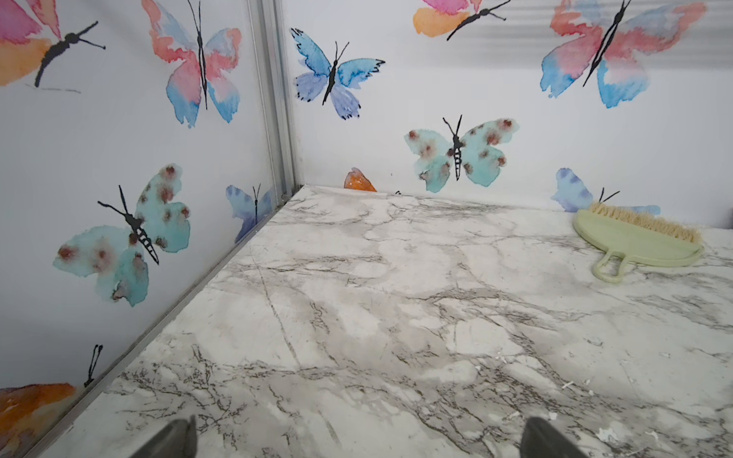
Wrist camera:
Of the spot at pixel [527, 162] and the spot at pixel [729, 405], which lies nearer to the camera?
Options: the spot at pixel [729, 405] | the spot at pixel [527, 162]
the spot at pixel [729, 405]
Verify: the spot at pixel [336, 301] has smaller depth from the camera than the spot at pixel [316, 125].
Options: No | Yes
Yes
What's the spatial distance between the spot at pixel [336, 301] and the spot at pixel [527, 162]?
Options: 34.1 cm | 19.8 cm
34.1 cm
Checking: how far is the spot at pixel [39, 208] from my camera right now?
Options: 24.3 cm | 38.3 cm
24.3 cm
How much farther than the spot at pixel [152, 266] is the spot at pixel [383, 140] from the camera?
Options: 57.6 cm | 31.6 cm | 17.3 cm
17.3 cm
